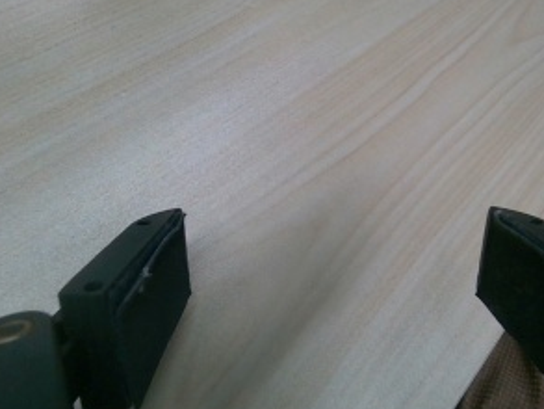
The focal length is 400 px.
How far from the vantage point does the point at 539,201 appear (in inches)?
6.17

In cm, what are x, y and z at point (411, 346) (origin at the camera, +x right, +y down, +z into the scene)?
(4.4, 4.5, 12.5)

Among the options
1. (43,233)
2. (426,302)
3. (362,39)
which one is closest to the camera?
(43,233)

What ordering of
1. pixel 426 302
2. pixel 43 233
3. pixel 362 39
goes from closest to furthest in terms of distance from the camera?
pixel 43 233 < pixel 426 302 < pixel 362 39

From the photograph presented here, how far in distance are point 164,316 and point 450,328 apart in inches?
3.79

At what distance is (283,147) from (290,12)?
0.191ft

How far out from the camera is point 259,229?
12.4 cm

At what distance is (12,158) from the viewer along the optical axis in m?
0.113

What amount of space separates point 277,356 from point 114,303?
0.209 feet

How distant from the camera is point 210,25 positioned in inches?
5.63

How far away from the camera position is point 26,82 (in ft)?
0.396

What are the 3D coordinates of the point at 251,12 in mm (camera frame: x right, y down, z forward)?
(-7, -71, 150)

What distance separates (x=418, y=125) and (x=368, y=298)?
71mm

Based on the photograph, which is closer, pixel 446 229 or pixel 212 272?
pixel 212 272

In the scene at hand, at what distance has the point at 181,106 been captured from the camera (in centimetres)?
13.0

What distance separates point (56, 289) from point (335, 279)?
77mm

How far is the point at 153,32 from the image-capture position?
136 millimetres

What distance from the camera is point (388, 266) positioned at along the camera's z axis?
0.131 metres

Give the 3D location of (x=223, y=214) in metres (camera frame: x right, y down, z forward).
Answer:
(-0.014, 0.003, 0.123)

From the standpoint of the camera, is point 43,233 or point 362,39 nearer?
point 43,233

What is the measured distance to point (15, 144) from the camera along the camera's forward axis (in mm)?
115

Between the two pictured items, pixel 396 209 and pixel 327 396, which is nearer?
pixel 327 396

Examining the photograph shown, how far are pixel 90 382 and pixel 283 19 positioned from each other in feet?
0.444
